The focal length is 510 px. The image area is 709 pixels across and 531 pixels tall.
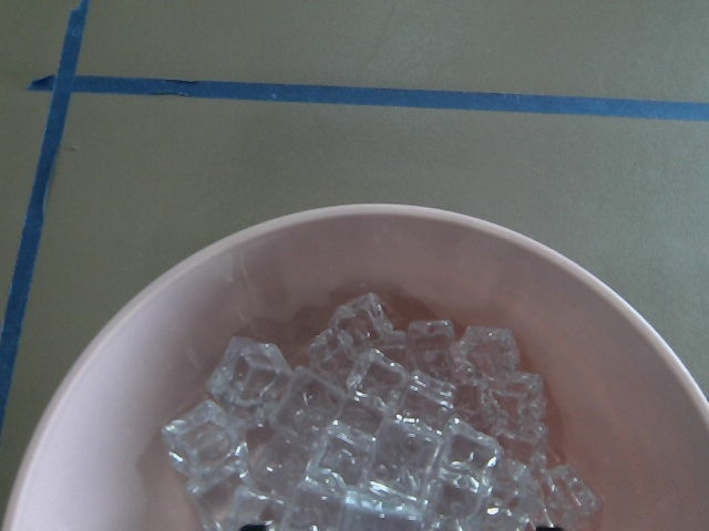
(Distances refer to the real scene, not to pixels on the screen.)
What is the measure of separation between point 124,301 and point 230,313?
3.58 inches

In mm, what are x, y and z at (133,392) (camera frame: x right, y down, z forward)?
(-73, 42, 169)

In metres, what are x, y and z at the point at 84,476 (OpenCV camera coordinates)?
(-0.084, 0.066, 0.159)

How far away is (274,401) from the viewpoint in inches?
7.80

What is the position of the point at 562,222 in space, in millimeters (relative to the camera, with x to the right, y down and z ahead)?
(103, -20, 255)

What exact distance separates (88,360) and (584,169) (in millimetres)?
237

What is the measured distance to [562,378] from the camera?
0.188 metres

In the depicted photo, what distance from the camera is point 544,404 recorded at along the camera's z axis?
200 millimetres

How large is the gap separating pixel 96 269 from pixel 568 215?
23.6 cm

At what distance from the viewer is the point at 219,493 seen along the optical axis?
0.633ft

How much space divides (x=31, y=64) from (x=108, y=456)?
225 mm

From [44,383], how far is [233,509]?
121mm

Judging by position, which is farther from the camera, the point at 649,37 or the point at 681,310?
the point at 649,37

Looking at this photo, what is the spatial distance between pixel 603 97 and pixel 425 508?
222 mm

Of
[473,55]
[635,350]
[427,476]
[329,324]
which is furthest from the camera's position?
[473,55]

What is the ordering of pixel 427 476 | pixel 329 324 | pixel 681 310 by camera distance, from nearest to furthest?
pixel 427 476 → pixel 329 324 → pixel 681 310

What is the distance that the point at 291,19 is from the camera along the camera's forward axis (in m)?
0.281

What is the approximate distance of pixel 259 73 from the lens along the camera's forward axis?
274 millimetres

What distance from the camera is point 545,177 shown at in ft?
0.853

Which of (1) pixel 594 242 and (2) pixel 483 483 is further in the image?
(1) pixel 594 242

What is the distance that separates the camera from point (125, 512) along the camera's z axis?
0.179 m

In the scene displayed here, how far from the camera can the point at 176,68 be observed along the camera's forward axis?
27.5 centimetres

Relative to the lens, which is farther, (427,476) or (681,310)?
(681,310)
